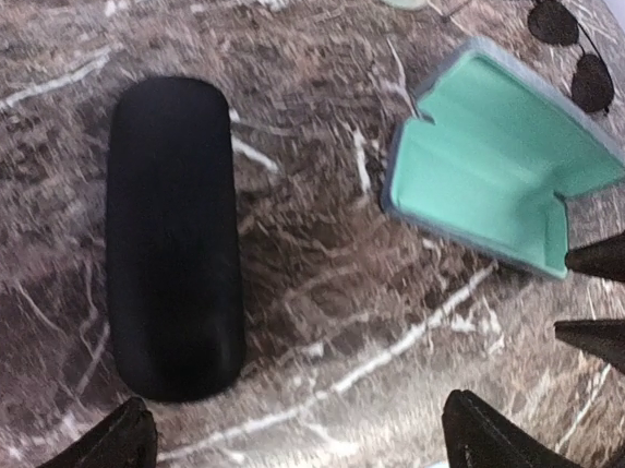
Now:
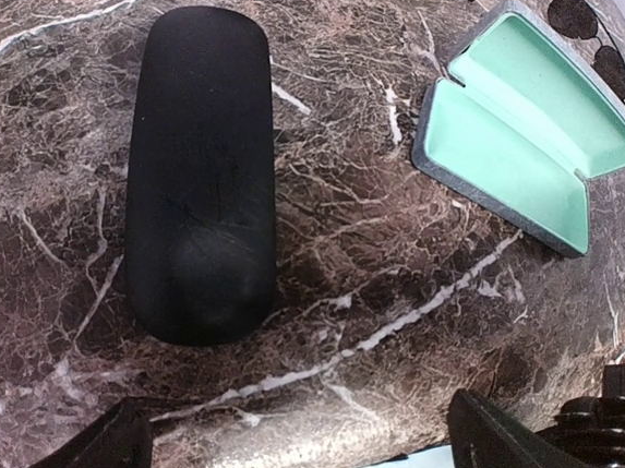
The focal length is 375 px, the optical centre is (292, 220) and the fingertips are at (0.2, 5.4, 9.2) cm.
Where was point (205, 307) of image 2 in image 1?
[183, 371]
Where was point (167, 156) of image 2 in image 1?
[137, 240]
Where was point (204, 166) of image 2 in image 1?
[171, 249]
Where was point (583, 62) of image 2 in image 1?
[553, 92]
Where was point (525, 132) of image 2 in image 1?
[498, 162]
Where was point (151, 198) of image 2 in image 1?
[126, 279]
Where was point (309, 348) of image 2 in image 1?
[285, 393]
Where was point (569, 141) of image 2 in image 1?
[546, 164]
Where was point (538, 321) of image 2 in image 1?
[515, 347]
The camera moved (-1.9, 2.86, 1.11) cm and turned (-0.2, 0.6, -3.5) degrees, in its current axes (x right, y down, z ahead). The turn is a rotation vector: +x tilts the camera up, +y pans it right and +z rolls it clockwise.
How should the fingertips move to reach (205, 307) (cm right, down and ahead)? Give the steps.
Match in image 1: (183, 371)
Lens distortion: too large to triangulate
Depth ≈ 13.1 cm
Right of the camera ≈ -3.2 cm
Down from the camera ≈ 3.1 cm
From the fingertips = (right, down, depth) - fingertips = (-3.2, 3.1, 13.1) - (0.2, 5.4, 9.2) = (-3.4, -2.3, 3.9) cm
Between the fingers? no
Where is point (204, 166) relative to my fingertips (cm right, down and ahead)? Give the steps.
Match in image 1: (171, 249)
Lens distortion: small
Without the rotation = (171, 249) rotated by (0.2, -0.6, 3.5) degrees = (165, 240)
Parallax in y = 240 - 166 = 74 px
Pixels from centre = 240 - 220 = 20 px
Depth = (focal length · move down - pixels from centre · move ahead) / parallax = (375 · 2.86 - 20 · 1.11) / 74 = (1072.5 - 22.2) / 74 = 1050.3 / 74 = 14.2 cm
Right of the camera = (x - centre x) · depth / focal length = (204 - 292) · 14.2 / 375 = -3.3 cm
Down from the camera = (y - centre y) · depth / focal length = (166 - 220) · 14.2 / 375 = -2.0 cm
From the fingertips = (right, down, depth) - fingertips = (-3.3, -2.0, 14.2) - (0.2, 5.4, 9.2) = (-3.5, -7.4, 5.0) cm
Between the fingers? no
